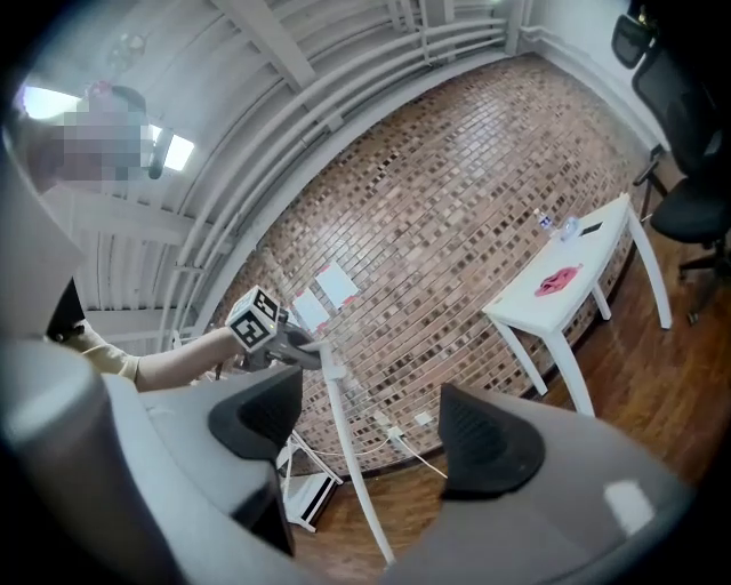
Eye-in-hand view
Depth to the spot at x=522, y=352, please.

770 mm

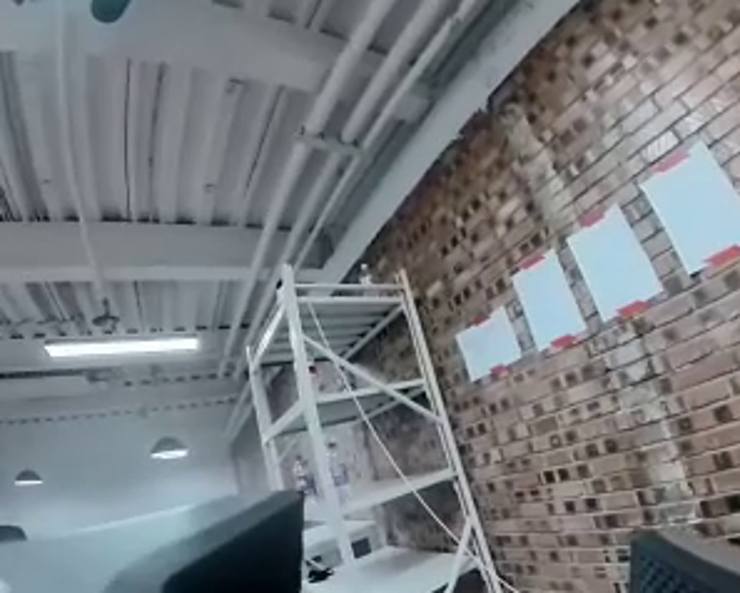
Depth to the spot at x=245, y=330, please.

3792 mm

